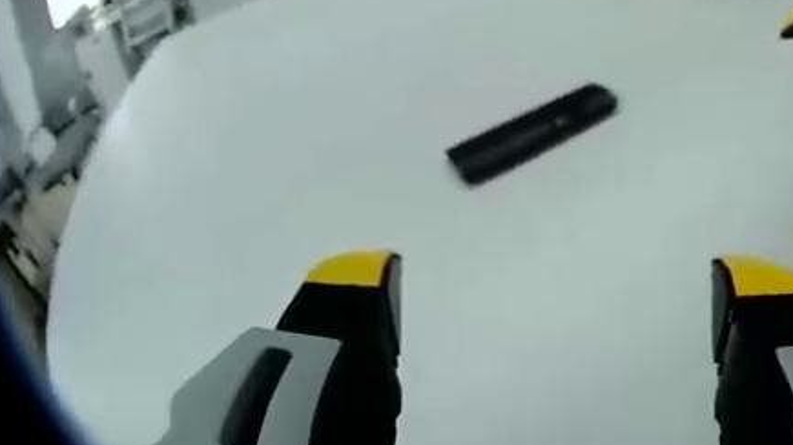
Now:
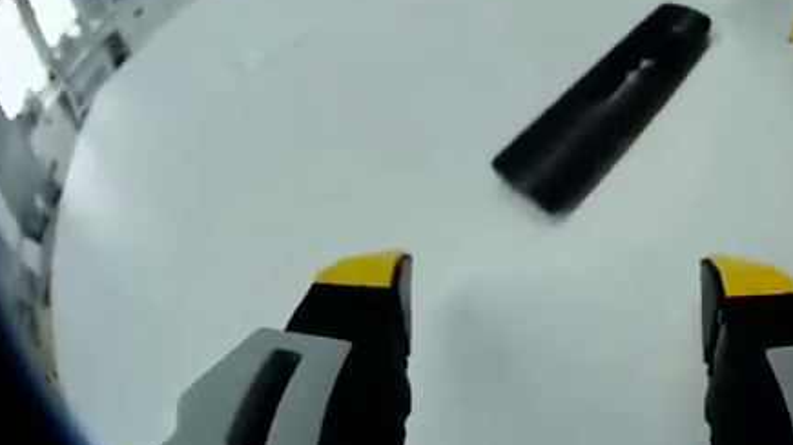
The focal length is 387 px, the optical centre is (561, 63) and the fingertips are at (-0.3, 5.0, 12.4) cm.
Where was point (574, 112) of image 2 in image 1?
[504, 138]
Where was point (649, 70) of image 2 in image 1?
[562, 126]
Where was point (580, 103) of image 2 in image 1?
[509, 134]
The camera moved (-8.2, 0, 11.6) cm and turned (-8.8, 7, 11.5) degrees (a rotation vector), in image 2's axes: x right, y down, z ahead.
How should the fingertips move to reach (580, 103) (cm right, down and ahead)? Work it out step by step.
In image 1: (509, 134)
Lens distortion: small
Corrected for the turn = (509, 134) rotated by (8.8, -7, -11.5) degrees = (471, 89)
Parallax in x = 471 - 580 = -109 px
Pixels from centre = 471 - 561 = -90 px
Depth = (focal length * move right - pixels from centre * move ahead) / parallax = (387 * (-8.2) - (-90) * 11.6) / (-109) = (-3173.4 - (-1044)) / (-109) = -2129.4 / (-109) = 19.5 cm
Right of the camera = (x - centre x) * depth / focal length = (580 - 561) * 19.5 / 387 = 1.0 cm
Down from the camera = (y - centre y) * depth / focal length = (103 - 63) * 19.5 / 387 = 2.0 cm
From the fingertips = (right, down, depth) - fingertips = (1.0, 2.0, 19.5) - (-0.3, 5.0, 12.4) = (1.3, -3.0, 7.1) cm
If I closed now, would that point be between the fingertips? no
